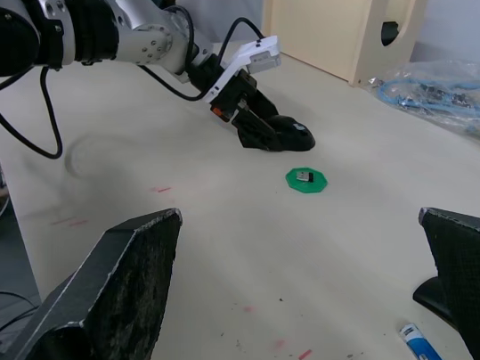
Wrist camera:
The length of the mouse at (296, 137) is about 57 mm.
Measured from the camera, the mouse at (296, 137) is 453 mm away.
